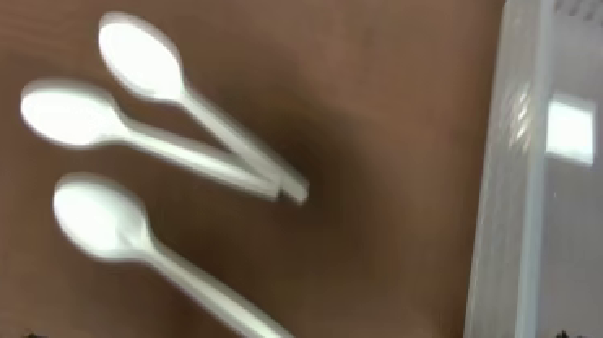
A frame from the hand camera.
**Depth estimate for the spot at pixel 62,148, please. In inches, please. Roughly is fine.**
about 13 in

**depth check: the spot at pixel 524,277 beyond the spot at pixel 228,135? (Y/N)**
N

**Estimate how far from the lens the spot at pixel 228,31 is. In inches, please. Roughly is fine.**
about 15 in

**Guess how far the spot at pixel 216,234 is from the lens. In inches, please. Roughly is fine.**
about 12 in

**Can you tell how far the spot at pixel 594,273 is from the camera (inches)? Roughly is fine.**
about 13 in

